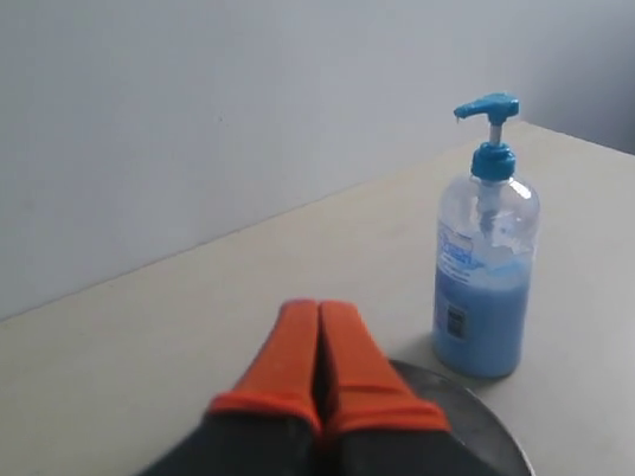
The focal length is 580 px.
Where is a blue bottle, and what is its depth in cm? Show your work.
Location: (482, 277)
Edge pixels: (470, 376), (503, 93)
Size in pixels = √((503 - 470)² + (376 - 93)²) = 285 px
Real size ≈ 26.1 cm
Depth = focal length · real size / size in pixels = 580 · 26.1 / 285 = 53.1 cm
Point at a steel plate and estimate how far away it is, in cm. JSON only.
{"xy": [488, 437], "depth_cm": 48.2}
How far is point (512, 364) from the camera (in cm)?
54.7
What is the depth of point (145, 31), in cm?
62.1
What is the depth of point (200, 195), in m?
0.74
